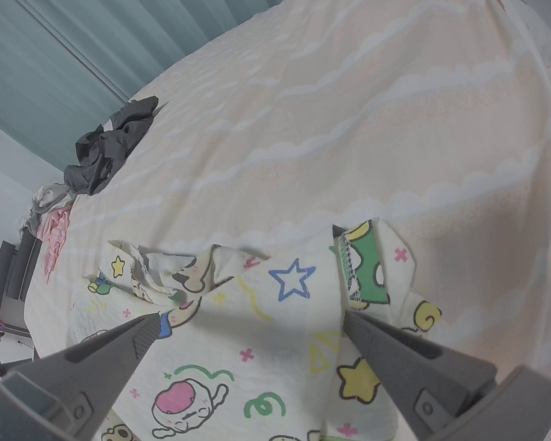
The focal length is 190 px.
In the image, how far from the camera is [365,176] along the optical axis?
0.13 metres

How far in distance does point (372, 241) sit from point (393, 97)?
0.10 m

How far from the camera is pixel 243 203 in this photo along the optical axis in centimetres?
16.5

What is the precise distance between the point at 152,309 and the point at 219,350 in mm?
75

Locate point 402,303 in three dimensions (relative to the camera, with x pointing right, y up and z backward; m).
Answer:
(0.066, -0.042, -0.088)

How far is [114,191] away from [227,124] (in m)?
0.30

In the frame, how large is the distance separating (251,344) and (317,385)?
4.0cm

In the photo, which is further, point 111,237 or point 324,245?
point 111,237

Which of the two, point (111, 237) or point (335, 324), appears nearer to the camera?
point (335, 324)

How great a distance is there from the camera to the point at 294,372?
3.10 inches

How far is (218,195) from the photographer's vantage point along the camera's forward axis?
18.2 centimetres

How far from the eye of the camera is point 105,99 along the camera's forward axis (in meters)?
1.03

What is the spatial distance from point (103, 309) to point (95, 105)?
190.5 cm

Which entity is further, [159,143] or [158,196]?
[159,143]

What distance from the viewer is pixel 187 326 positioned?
4.00 inches

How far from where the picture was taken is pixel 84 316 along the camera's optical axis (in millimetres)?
126

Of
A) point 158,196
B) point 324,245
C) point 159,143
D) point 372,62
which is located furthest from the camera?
point 159,143

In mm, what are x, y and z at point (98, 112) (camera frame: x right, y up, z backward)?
(-1475, 943, -1099)

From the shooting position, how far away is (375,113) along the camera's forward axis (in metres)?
0.12

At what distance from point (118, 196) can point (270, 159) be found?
1.048ft

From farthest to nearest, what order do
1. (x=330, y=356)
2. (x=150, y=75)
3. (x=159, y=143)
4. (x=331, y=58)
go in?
(x=150, y=75) → (x=159, y=143) → (x=331, y=58) → (x=330, y=356)

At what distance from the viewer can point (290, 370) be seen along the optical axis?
0.08 m

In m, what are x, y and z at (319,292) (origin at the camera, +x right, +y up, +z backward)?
(0.024, -0.038, -0.100)
